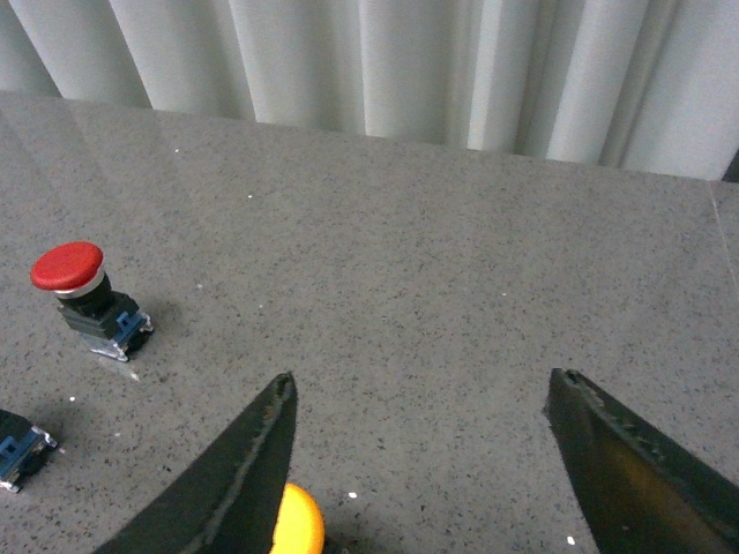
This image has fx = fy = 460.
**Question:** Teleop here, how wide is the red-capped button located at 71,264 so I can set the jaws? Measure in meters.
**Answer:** Approximately 0.04 meters.

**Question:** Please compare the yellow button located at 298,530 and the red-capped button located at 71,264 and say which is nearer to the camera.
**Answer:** The yellow button, by the look of it.

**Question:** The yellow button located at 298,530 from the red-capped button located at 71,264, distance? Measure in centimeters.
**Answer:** The distance is about 21 centimeters.

